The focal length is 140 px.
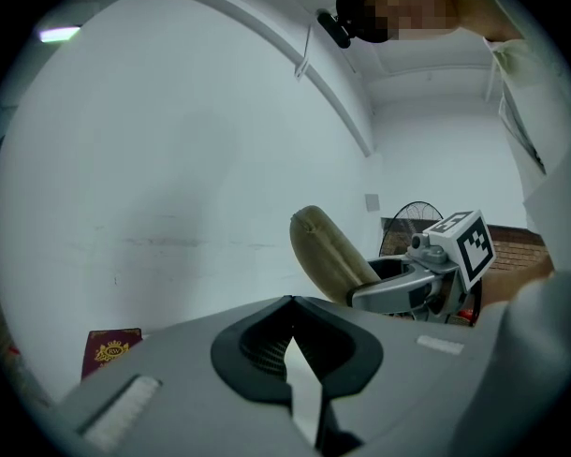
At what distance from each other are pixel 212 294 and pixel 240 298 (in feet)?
0.340

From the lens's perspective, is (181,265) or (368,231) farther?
(368,231)

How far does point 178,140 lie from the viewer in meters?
0.291

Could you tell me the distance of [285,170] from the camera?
559 millimetres

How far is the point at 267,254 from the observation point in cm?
53.5

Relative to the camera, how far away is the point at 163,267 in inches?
11.72

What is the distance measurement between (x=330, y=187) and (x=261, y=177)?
1.620ft

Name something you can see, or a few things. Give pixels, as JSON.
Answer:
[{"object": "case", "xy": [325, 256]}]

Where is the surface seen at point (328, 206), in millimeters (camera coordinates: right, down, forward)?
(252, -132, 811)

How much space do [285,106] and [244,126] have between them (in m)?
0.262

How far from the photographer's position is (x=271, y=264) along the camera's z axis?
0.553 m

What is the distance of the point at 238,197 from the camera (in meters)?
0.437

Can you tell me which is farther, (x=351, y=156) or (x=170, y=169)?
(x=351, y=156)

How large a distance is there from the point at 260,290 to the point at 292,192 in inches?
16.86

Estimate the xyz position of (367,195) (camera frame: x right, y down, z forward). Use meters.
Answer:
(0.854, -0.353, 1.332)

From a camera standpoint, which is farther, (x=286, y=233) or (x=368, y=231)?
(x=368, y=231)

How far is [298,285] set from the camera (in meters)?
0.672

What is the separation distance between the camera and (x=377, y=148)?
4.574 ft
